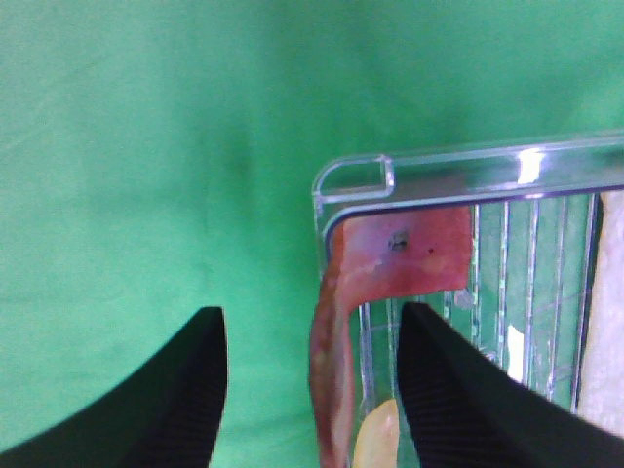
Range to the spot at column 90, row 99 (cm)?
It's 16.3 centimeters away.

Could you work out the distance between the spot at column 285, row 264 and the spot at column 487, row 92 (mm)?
roughly 96 millimeters

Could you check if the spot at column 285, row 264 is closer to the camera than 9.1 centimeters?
no

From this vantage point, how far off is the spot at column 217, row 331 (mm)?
Somewhere near 108 millimeters.

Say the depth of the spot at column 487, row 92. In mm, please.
Its depth is about 170 millimeters.

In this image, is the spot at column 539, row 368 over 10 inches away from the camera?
no

